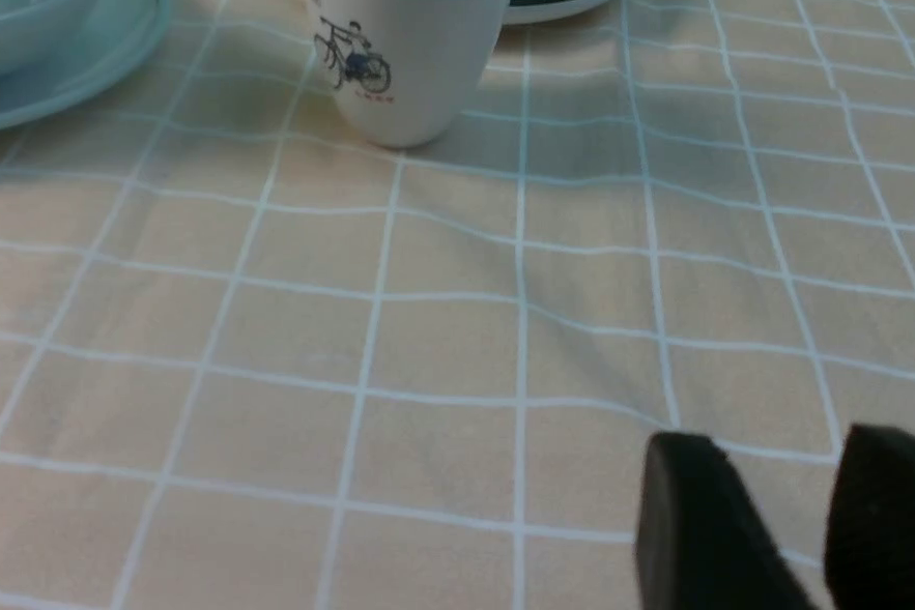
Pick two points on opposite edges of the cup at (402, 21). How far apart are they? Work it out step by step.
Actual size ≈ 6.8 cm
Edge pixels: (312, 25), (503, 17)
Apparent size = √((503 − 312)² + (25 − 17)²) = 191 px
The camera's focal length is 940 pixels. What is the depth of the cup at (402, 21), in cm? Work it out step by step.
Distance = focal length × actual size / apparent size = 940 × 6.8 / 191 = 33.5 cm
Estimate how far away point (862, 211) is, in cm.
37.1
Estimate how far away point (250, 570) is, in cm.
23.5
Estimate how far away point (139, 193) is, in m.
0.338
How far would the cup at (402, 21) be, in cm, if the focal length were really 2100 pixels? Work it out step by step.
Distance = focal length × actual size / apparent size = 2100 × 6.8 / 191 = 74.8 cm
